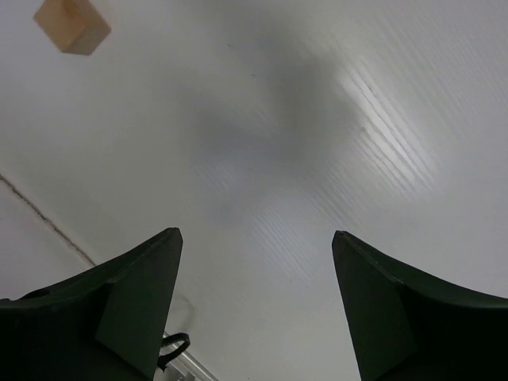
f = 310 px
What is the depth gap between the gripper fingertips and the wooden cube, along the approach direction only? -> 15.0 centimetres
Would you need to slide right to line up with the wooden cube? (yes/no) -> No
